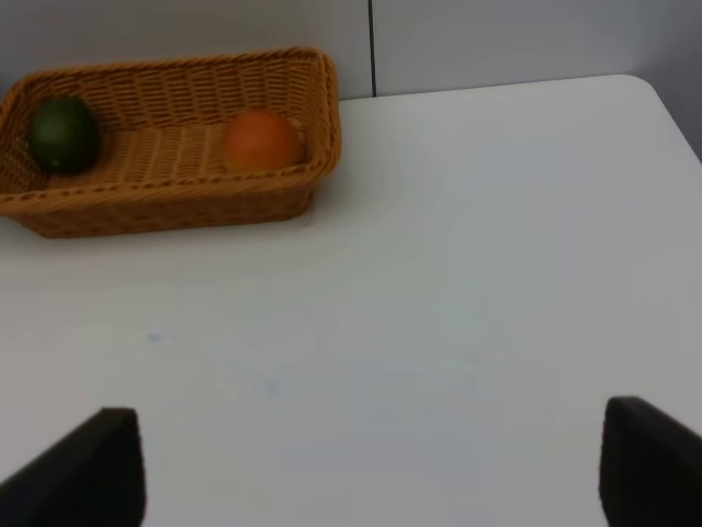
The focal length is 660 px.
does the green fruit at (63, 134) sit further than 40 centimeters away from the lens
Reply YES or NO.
YES
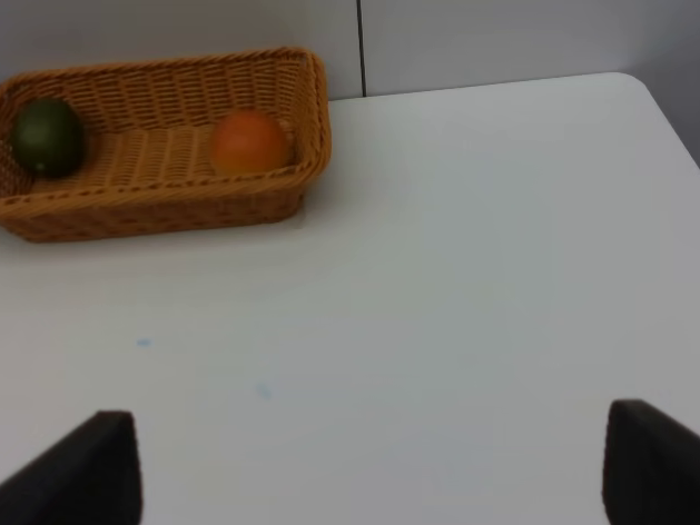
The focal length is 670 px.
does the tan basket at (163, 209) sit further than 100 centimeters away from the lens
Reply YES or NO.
NO
